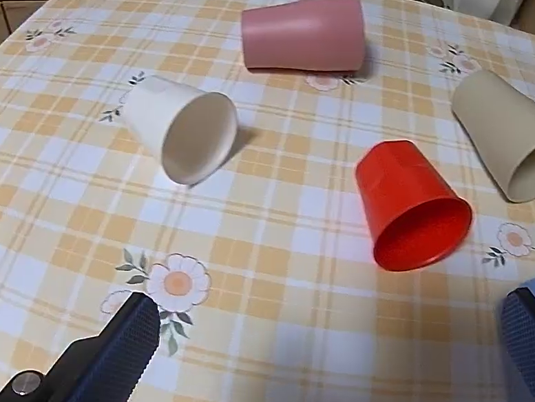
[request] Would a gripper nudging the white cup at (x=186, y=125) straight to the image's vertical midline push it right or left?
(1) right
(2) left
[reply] (1) right
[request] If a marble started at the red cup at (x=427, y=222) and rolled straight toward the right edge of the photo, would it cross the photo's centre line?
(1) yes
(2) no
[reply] (2) no
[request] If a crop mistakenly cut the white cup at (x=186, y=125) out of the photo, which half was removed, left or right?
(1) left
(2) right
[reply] (1) left
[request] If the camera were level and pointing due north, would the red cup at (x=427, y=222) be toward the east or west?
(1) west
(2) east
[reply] (2) east
